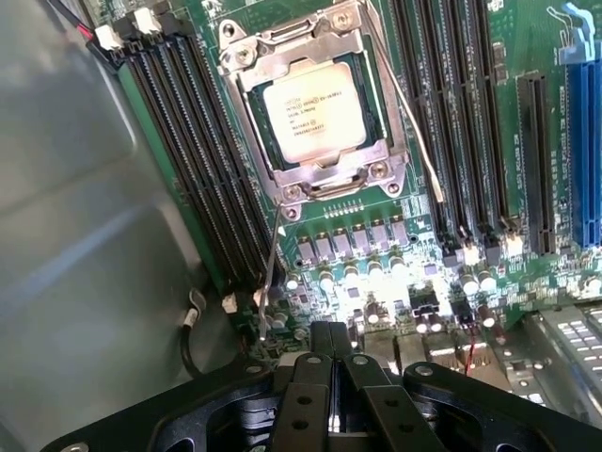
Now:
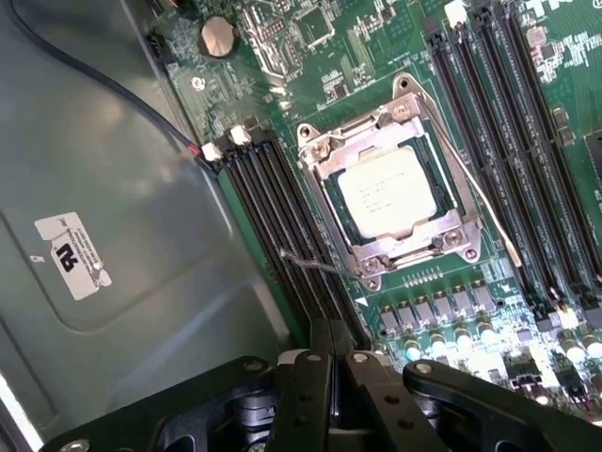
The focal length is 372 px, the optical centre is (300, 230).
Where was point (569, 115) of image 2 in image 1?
[507, 52]
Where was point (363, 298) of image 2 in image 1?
[281, 228]
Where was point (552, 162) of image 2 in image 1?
[483, 100]
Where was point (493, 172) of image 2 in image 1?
[426, 104]
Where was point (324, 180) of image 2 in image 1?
[247, 92]
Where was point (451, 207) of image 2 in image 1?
[381, 137]
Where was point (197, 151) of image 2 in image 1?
[88, 34]
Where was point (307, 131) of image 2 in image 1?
[231, 30]
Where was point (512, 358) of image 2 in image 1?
[416, 290]
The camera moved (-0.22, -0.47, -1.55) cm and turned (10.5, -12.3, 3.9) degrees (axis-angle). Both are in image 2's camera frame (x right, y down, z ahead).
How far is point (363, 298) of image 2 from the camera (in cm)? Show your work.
In image 1: (281, 228)
Lens distortion: small
Without the rotation = (281, 228) rotated by (-10.5, 12.3, -3.9) degrees = (364, 296)
Parallax in y = 296 - 298 = -2 px, too small to triangulate
Depth ≈ 22.2 cm
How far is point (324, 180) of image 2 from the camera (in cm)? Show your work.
In image 1: (247, 92)
Lens distortion: small
Without the rotation = (247, 92) rotated by (-10.5, 12.3, -3.9) degrees = (322, 167)
Parallax in y = 167 - 180 = -13 px
Pixels from centre = 167 - 230 = -63 px
Depth = (focal length × move down - pixels from centre × move ahead) / parallax = (372 × (-0.47) - (-63) × (-1.55)) / (-13) = (-174.84 - 97.65) / (-13) = -272.49 / (-13) = 21.0 cm
